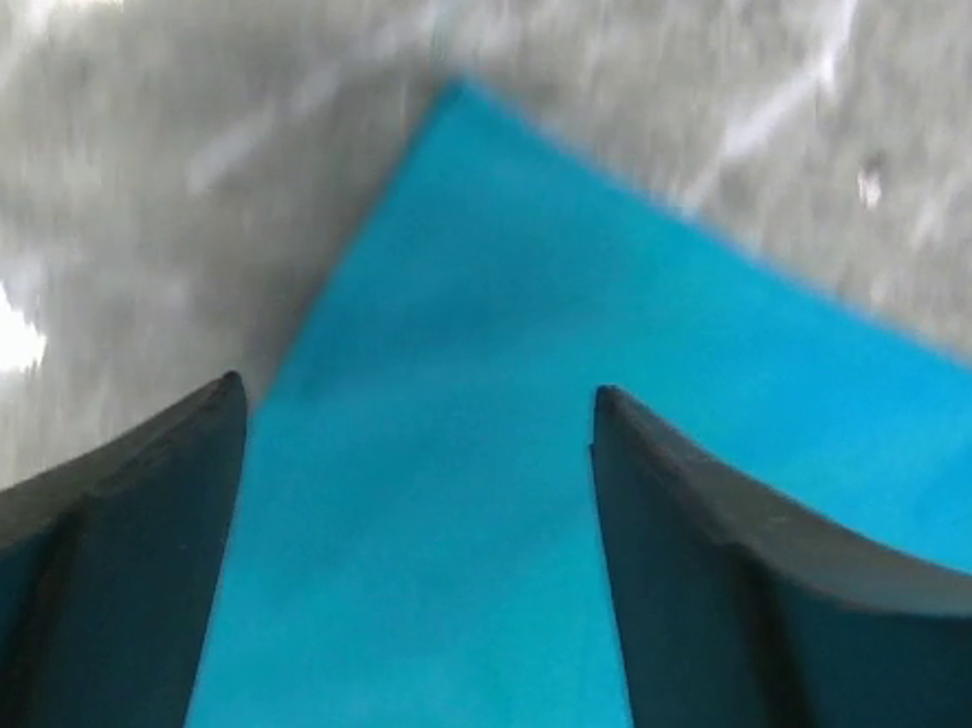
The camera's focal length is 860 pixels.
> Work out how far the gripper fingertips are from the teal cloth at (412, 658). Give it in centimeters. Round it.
13
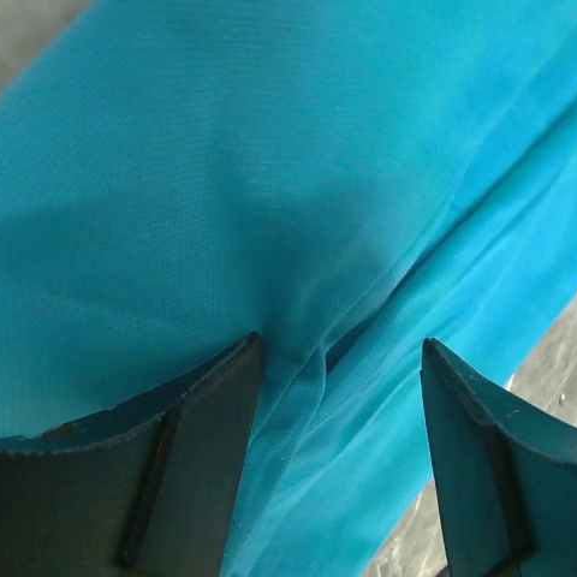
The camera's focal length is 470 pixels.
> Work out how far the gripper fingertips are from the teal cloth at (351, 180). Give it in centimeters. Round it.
5
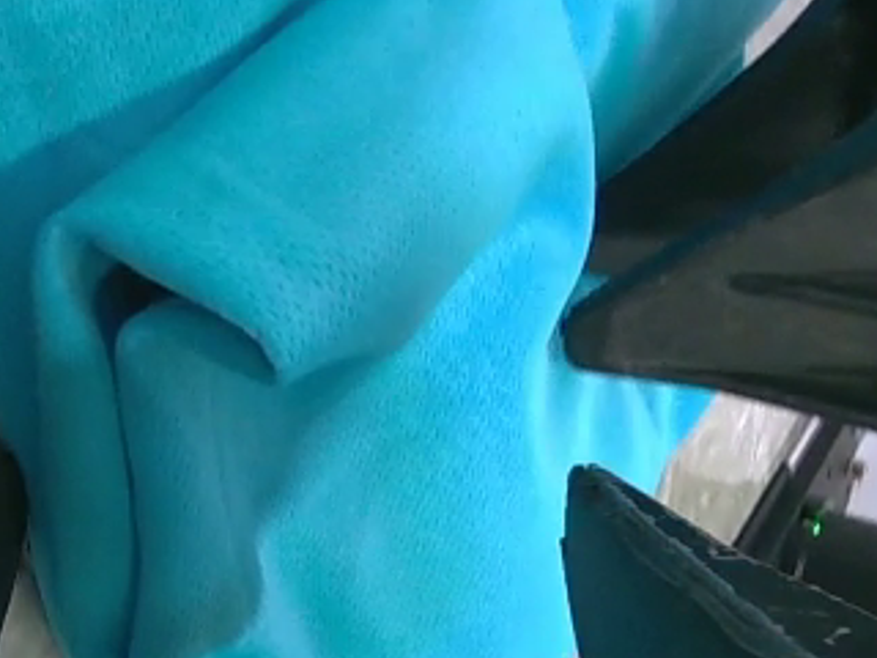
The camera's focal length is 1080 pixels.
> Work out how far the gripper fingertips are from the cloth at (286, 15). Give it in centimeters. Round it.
7
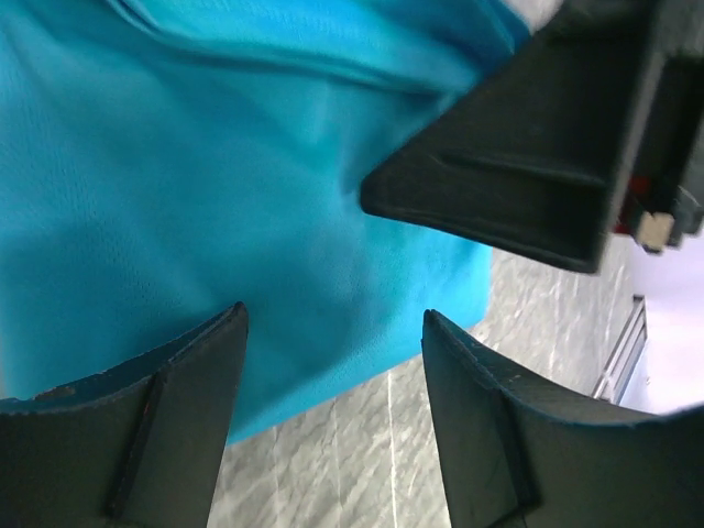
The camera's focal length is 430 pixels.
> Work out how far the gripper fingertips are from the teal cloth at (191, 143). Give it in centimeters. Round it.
7
